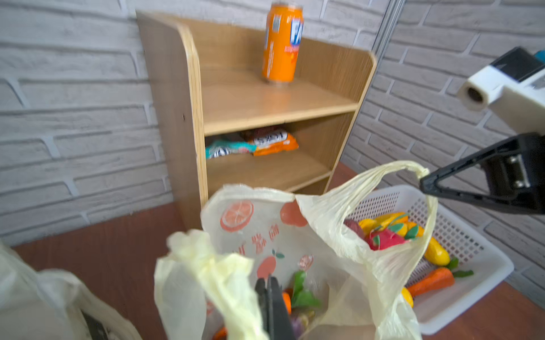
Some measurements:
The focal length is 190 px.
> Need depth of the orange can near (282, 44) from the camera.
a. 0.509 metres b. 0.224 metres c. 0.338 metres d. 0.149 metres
c
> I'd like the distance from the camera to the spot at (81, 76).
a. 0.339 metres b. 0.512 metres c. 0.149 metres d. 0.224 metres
a
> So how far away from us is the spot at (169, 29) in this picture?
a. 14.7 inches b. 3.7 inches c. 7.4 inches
c
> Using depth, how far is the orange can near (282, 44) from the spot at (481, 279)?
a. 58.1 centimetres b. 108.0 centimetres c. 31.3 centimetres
a
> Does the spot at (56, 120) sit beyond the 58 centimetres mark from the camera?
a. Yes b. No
b
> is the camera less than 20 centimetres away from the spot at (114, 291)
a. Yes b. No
b
